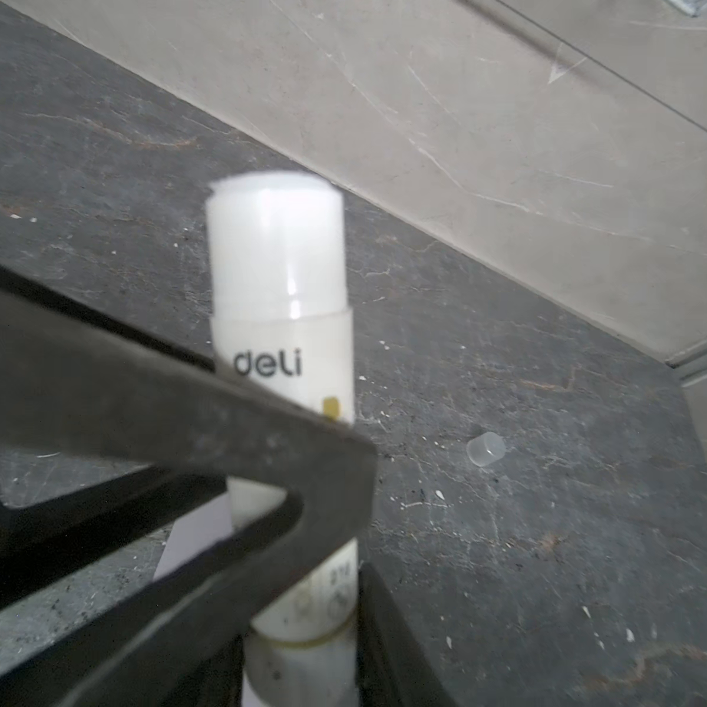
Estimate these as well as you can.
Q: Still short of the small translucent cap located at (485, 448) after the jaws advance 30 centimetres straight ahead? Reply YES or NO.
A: NO
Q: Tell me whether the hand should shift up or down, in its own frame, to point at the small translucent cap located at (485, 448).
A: down
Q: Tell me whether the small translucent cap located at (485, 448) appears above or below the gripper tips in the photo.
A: above
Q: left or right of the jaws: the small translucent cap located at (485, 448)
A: right
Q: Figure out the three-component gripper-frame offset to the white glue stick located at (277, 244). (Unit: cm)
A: left: 0.3, up: 7.4, forward: 0.1
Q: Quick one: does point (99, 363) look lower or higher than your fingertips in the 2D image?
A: higher
